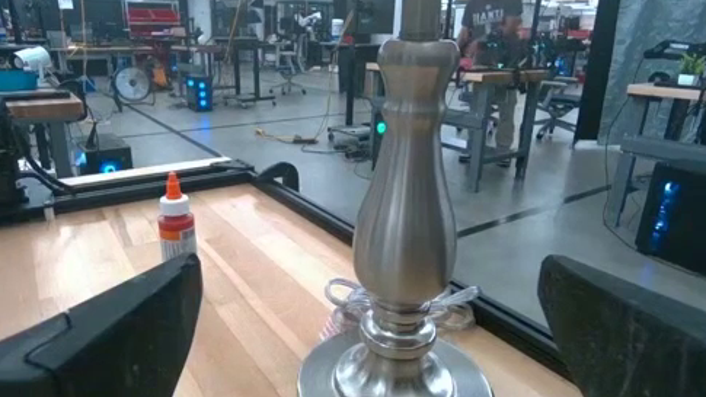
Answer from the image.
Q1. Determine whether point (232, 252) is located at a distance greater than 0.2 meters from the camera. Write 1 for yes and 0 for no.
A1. 1

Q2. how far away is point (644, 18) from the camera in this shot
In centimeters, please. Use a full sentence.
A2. In camera coordinates, point (644, 18) has a depth of 366 centimeters.

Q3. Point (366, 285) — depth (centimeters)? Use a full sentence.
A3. Measured from the camera, point (366, 285) is 28 centimeters away.

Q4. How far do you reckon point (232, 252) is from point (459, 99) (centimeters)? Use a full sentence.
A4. The estimated distance from point (459, 99) to point (232, 252) is 358 centimeters.

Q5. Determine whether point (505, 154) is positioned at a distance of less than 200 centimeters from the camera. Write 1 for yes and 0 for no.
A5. 0

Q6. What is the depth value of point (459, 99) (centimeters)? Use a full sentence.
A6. Relative to the camera, point (459, 99) sits at a depth of 390 centimeters.

